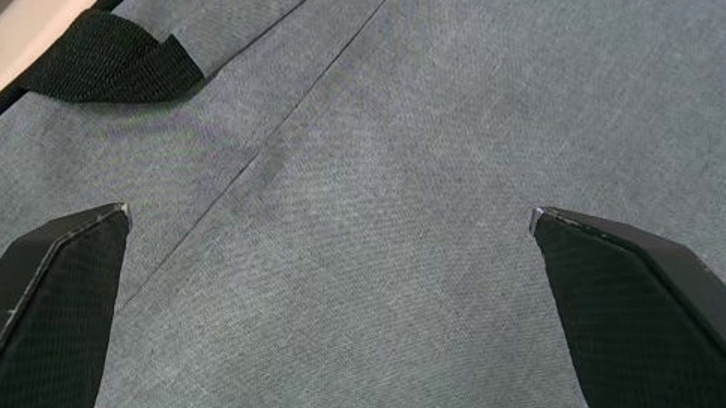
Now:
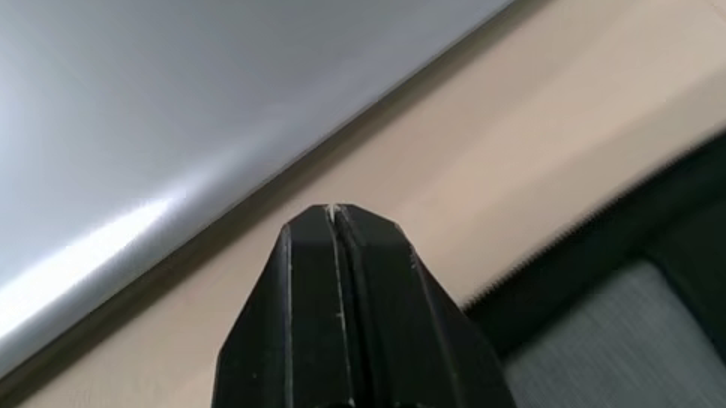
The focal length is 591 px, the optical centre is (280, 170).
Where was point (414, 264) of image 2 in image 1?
on the gripper
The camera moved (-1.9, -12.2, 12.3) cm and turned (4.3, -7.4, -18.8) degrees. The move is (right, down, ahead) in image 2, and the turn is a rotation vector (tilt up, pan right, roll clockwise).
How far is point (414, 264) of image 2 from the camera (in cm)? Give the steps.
Match in image 1: it moves with the camera, so can't triangulate
Estimated depth ≈ 7.5 cm
